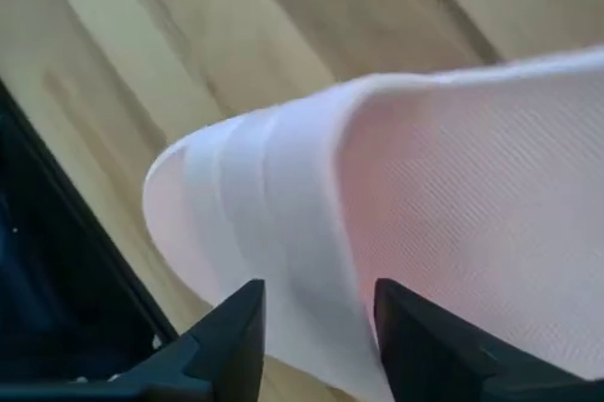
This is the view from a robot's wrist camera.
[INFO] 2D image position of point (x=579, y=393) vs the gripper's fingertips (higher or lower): Lower.
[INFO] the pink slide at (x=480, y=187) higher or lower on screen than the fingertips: Higher.
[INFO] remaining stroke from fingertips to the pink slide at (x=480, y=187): 26 millimetres.
